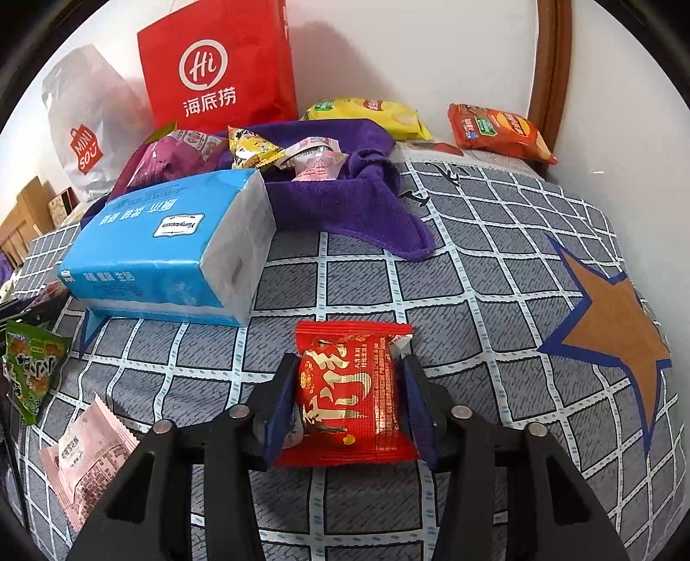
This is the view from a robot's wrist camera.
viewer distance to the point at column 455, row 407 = 8 centimetres
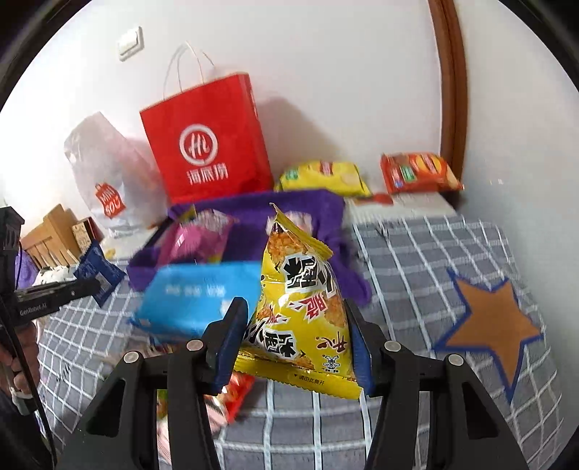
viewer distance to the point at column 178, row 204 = 44 centimetres
